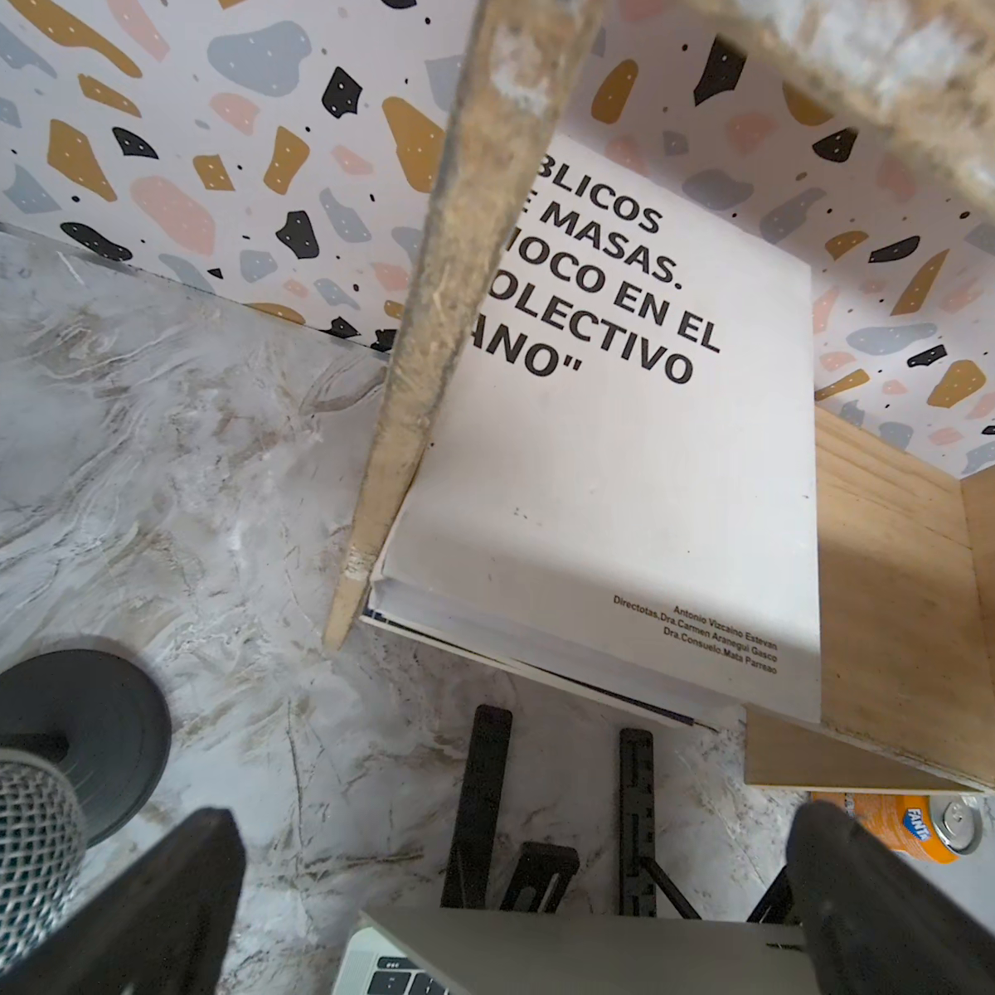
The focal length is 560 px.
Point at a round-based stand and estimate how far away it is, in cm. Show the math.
Pixel: (74, 706)
Edges: (3, 672), (154, 787)
Size in the image = sqrt((154 - 3)^2 + (787 - 672)^2) = 190 px
Real size ≈ 11.0 cm
Distance = focal length * real size / size in the image = 560 * 11.0 / 190 = 32.4 cm
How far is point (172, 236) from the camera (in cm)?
44.9
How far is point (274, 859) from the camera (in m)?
0.361
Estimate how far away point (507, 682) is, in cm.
44.9
